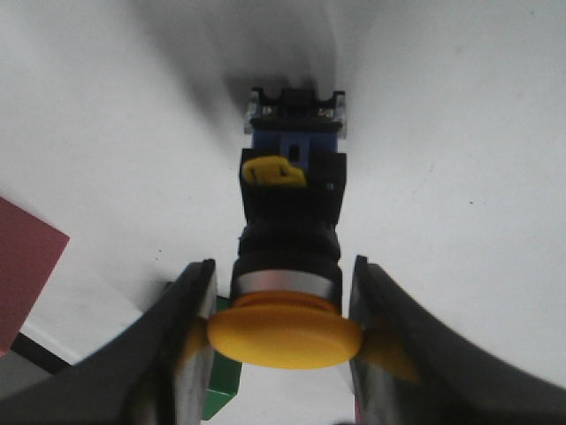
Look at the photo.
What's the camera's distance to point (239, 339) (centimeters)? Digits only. 9.3
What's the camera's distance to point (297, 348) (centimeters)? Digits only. 9.2
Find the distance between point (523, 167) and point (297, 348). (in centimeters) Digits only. 11.4
